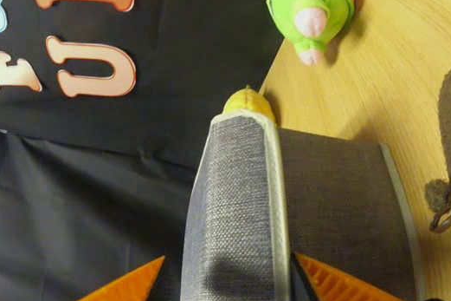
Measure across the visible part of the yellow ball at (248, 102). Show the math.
Physical size ≈ 8.6 cm
Endpoints: (229, 98), (270, 107)
Size in the image = sqrt((270 - 229)^2 + (107 - 98)^2) = 42 px
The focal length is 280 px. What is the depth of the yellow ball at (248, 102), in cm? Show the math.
Depth = focal length * physical size / size in the image = 280 * 8.6 / 42 = 57.3 cm
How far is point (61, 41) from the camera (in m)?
0.69
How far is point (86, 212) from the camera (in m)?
0.98
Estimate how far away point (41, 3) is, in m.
0.57
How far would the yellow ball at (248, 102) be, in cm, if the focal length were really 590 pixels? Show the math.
Depth = focal length * physical size / size in the image = 590 * 8.6 / 42 = 120.8 cm
